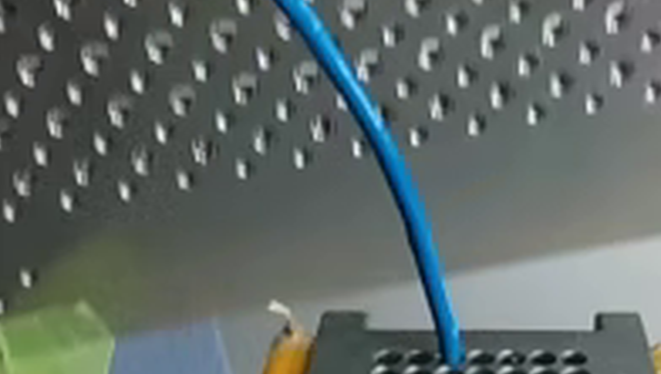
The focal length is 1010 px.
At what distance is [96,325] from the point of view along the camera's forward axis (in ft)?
1.28

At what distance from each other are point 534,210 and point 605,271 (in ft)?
0.14

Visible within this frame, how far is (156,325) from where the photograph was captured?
0.39 meters

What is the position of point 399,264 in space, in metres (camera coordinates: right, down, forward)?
(0.025, 0.029, 0.374)

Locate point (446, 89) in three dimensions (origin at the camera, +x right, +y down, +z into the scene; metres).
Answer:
(0.037, -0.032, 0.326)

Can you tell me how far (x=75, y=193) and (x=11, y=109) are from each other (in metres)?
0.04

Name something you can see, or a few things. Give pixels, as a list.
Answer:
- blue cable [322, 42]

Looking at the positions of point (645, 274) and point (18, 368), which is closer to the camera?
point (645, 274)

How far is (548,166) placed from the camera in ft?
1.13

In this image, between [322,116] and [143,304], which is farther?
[143,304]

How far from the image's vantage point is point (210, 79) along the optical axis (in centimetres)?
32.5

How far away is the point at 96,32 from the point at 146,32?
0.048 ft

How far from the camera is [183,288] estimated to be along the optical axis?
38.2 centimetres

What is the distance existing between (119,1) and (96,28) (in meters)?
0.01

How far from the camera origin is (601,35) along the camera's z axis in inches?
12.30

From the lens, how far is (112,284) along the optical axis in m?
0.38

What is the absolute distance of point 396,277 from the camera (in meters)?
0.38
